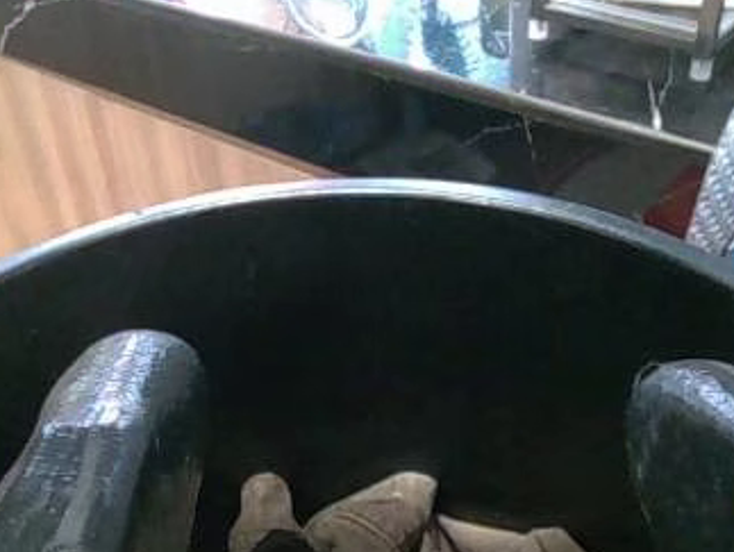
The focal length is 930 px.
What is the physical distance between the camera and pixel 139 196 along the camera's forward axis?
2.969 ft

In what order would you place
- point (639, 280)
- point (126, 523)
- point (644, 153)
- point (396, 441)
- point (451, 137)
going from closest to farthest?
point (126, 523), point (639, 280), point (396, 441), point (644, 153), point (451, 137)

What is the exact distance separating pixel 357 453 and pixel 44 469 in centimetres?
31.6

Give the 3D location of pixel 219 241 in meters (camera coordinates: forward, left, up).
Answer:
(0.316, 0.051, 0.012)

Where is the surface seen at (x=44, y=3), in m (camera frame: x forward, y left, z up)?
(0.855, 0.303, 0.256)

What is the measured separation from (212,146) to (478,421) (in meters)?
0.501

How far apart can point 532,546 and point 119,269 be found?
0.617 feet

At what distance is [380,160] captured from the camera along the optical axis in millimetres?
651

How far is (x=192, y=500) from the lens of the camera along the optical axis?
9.3cm

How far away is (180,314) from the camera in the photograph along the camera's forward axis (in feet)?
1.074

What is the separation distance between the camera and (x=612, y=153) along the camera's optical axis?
0.513 metres

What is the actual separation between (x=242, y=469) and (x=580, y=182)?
273 mm

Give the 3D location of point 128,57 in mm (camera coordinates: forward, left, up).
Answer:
(815, 213, 195)

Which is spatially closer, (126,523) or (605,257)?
(126,523)

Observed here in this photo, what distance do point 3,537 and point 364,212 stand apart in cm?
25.5

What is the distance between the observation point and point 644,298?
286 mm

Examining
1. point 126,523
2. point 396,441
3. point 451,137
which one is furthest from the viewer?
point 451,137

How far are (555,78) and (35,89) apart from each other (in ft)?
1.975

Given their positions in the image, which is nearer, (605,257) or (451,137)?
(605,257)

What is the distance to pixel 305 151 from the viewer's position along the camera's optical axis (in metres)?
0.712

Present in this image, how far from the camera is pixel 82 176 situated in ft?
3.152

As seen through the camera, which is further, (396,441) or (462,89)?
(462,89)

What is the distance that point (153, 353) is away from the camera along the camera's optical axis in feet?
0.299
